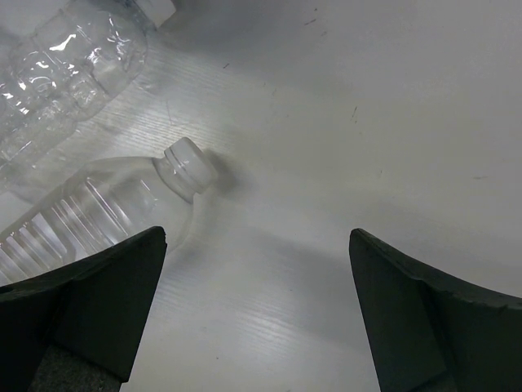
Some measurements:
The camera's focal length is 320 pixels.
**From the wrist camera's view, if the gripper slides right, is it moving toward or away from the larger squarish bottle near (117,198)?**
Away from.

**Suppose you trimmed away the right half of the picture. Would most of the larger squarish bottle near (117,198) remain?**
Yes.

